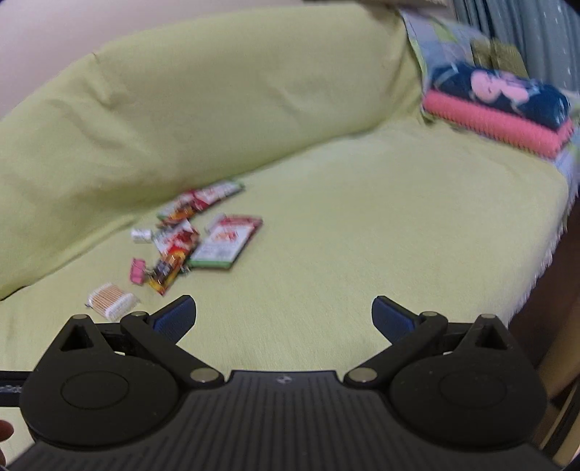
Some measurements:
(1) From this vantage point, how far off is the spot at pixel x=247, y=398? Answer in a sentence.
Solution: Along the camera's viewing axis, the spot at pixel x=247, y=398 is 0.048 meters out.
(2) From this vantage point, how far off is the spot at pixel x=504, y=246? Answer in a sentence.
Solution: Along the camera's viewing axis, the spot at pixel x=504, y=246 is 0.279 meters out.
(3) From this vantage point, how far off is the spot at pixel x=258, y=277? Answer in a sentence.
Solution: Along the camera's viewing axis, the spot at pixel x=258, y=277 is 0.308 meters out.
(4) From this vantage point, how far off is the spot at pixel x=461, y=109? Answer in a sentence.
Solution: Along the camera's viewing axis, the spot at pixel x=461, y=109 is 0.635 meters out.
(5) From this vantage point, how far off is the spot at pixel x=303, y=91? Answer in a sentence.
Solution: Along the camera's viewing axis, the spot at pixel x=303, y=91 is 0.603 meters out.
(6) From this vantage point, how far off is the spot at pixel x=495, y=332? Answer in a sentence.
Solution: Along the camera's viewing axis, the spot at pixel x=495, y=332 is 0.064 meters out.
